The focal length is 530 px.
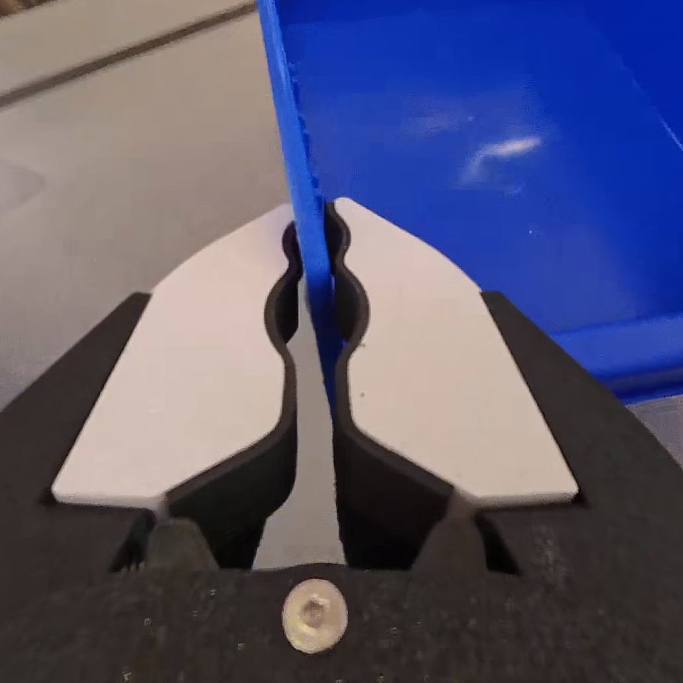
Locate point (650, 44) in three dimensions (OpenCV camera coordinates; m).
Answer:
(0.153, -0.149, 0.247)

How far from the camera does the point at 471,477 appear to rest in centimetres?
7.0

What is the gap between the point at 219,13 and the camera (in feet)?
1.535

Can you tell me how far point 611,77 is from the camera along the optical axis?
0.855 ft

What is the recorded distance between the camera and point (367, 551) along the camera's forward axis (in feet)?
0.738

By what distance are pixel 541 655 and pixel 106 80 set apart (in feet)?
1.638

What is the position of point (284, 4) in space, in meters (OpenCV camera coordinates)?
(-0.033, -0.195, 0.275)

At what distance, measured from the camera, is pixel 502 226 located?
222 mm

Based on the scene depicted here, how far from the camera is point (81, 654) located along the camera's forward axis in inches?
2.03

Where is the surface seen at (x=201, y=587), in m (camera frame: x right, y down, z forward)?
(-0.014, 0.022, 0.056)

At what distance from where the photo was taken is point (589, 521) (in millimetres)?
66

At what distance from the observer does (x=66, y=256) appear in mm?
320

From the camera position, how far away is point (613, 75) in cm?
26.1
